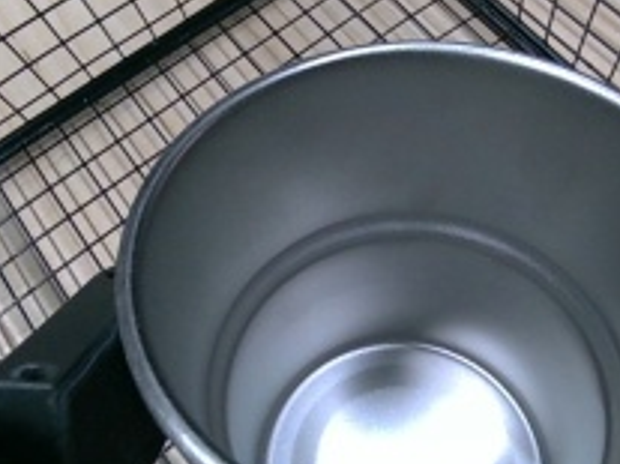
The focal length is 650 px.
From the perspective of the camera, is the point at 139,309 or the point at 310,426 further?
the point at 310,426

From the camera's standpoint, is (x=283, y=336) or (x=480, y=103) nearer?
(x=480, y=103)

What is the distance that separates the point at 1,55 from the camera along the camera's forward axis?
0.25 metres

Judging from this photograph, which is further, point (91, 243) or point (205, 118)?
point (91, 243)

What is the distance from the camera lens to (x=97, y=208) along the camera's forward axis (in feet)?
0.70

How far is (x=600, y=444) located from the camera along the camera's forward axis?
3.76 inches

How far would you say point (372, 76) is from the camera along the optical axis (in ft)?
0.30

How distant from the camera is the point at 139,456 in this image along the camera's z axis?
0.258 ft

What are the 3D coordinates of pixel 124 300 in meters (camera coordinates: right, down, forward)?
(-0.019, 0.007, 0.070)

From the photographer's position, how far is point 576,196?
0.302 feet

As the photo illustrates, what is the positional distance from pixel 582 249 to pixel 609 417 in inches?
1.01

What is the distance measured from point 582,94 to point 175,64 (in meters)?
0.17

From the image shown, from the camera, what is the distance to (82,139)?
8.79 inches

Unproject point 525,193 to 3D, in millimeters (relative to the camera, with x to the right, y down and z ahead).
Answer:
(33, -6, 98)

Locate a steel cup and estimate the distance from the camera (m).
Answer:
[441,330], 0.131 m

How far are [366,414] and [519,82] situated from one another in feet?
0.24

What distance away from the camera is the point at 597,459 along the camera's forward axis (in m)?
0.10
